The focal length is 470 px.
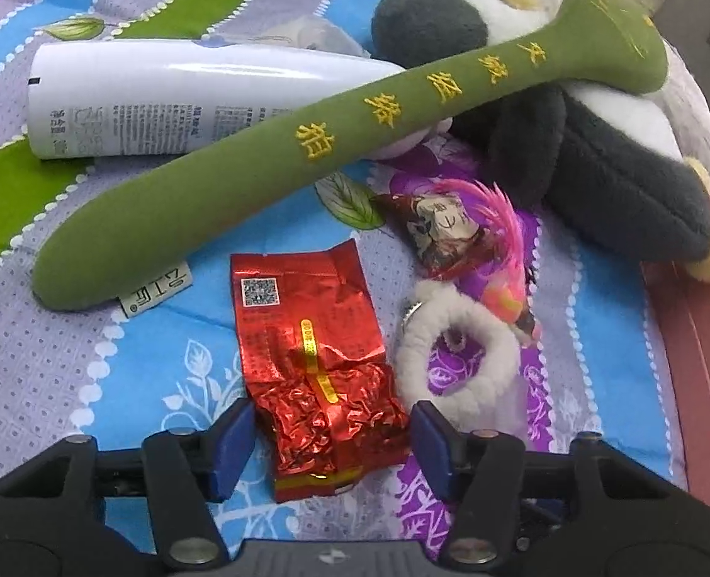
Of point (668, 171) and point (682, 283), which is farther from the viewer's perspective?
point (682, 283)

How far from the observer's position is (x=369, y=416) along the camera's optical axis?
16.6 cm

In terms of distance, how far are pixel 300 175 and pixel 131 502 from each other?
0.137m

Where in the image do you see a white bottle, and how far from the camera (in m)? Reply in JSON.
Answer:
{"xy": [184, 99], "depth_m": 0.192}

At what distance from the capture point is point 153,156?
8.49 inches

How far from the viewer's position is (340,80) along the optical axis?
0.217 m

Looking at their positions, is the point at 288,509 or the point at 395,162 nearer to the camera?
the point at 288,509

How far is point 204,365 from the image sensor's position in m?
0.166

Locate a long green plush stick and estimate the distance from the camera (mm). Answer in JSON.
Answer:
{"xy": [335, 137], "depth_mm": 189}

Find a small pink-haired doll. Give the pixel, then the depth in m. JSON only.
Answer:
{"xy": [512, 244], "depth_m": 0.214}

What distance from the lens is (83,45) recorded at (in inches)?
6.80

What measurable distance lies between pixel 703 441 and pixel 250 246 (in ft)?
1.018

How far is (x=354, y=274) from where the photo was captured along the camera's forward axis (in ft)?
0.662

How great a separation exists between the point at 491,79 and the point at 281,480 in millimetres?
212

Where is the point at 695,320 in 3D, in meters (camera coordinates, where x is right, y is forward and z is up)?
(0.262, 0.292, -0.022)

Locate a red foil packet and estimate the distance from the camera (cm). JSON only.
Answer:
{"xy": [318, 365], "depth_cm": 17.3}

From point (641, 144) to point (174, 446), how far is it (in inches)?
12.28

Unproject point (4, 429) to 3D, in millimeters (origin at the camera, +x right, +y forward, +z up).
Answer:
(-112, 115, -45)

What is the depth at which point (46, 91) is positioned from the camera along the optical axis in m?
0.161

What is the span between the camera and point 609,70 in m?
0.265

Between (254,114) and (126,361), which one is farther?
(254,114)
